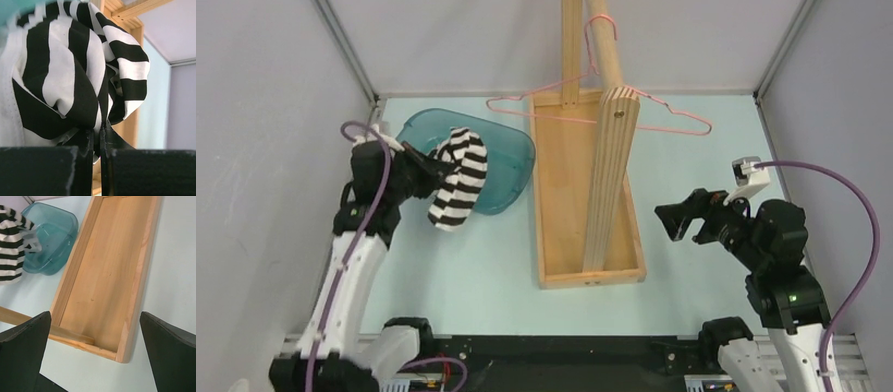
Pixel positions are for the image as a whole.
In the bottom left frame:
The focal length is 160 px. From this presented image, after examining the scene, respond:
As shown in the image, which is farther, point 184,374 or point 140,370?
point 140,370

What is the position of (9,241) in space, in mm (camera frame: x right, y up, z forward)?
(-248, 147, 439)

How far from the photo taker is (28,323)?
109 mm

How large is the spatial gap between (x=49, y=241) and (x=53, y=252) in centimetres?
20.5

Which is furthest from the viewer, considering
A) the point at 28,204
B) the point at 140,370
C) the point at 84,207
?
the point at 28,204

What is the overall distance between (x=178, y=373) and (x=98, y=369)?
1.114ft

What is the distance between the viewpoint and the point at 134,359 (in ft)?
1.189

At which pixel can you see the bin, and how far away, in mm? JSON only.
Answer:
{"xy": [58, 232], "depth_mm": 658}

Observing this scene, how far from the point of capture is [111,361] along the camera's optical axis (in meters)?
0.382

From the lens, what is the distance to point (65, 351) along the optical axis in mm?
441

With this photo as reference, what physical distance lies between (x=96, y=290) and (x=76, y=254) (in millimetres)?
137

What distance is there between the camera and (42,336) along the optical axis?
127mm

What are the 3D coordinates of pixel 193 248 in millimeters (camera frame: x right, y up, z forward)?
(241, 116, 403)

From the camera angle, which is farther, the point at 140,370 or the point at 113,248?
the point at 113,248

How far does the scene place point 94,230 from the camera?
1.869 ft

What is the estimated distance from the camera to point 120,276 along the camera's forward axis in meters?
0.456

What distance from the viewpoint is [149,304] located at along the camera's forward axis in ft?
1.297

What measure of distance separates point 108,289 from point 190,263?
0.713 ft
